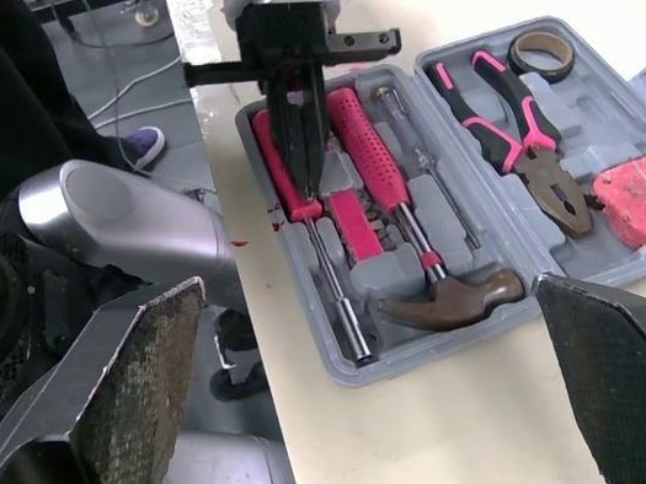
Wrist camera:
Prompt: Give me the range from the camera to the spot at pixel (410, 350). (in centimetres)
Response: The camera is 23.1 centimetres from the spot at pixel (410, 350).

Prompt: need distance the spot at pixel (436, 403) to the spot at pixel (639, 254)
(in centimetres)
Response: 13.3 centimetres

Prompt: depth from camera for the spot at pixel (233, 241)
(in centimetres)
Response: Maybe 28.7 centimetres.

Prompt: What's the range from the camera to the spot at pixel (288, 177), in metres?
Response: The camera is 0.279 metres from the spot at pixel (288, 177).

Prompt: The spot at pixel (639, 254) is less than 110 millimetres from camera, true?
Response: no

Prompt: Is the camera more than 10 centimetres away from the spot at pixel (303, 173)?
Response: yes

